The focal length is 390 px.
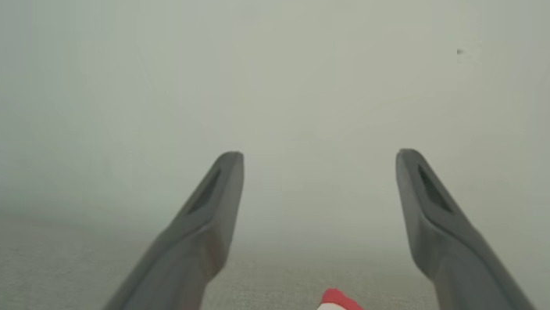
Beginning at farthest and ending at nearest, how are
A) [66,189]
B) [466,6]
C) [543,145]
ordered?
[66,189]
[543,145]
[466,6]

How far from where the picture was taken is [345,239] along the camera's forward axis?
0.481 metres

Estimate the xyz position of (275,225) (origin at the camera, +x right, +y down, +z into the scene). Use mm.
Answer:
(2, 88, 488)

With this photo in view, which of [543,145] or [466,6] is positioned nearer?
[466,6]

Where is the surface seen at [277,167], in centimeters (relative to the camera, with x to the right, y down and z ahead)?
(0.4, 1.4, 45.6)

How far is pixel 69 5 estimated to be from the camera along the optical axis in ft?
1.376

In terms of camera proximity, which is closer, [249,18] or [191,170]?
[249,18]

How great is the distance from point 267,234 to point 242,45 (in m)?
0.235

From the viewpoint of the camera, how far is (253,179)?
469mm

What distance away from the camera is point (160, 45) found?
1.384 feet

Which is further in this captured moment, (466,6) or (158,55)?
(158,55)

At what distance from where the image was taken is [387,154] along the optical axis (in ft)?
1.409

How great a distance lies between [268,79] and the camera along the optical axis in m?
0.418

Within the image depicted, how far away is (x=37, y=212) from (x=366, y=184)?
1.379 ft

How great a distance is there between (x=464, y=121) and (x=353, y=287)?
0.219 metres

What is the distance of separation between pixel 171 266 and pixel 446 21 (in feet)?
1.256

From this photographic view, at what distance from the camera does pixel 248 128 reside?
443 millimetres

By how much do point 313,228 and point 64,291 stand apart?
10.54 inches

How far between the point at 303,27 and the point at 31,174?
1.247 feet

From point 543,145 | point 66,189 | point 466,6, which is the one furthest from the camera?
point 66,189

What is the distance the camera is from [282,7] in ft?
1.269

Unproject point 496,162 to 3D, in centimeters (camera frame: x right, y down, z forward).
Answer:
(25.8, 0.8, 41.2)

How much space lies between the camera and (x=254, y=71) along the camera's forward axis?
16.40 inches
